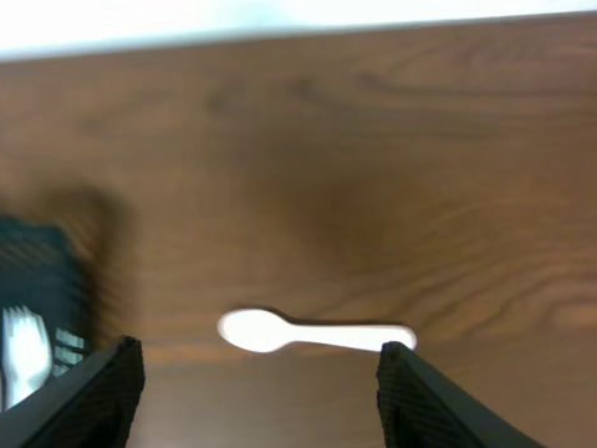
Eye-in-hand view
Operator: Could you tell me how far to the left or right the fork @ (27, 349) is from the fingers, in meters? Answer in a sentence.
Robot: Measured sideways from the fingers, the position of the fork @ (27, 349) is 0.18 meters left.
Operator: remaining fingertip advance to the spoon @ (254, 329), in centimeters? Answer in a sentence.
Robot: Along where the gripper points, the separation between its tips and the spoon @ (254, 329) is 20 centimeters.
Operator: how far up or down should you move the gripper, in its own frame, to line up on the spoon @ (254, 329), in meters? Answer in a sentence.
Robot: The TCP, moving up or down in the gripper frame to center on the spoon @ (254, 329), needs to go 0.15 meters down.
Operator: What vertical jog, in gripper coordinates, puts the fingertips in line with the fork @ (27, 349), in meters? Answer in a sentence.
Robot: The up/down move of the end effector in its own frame that lines it up with the fork @ (27, 349) is 0.15 meters down.
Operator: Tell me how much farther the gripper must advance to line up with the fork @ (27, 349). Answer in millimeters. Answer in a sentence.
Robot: Measured along the approach axis, the fingertips are short of the fork @ (27, 349) by 175 millimeters.
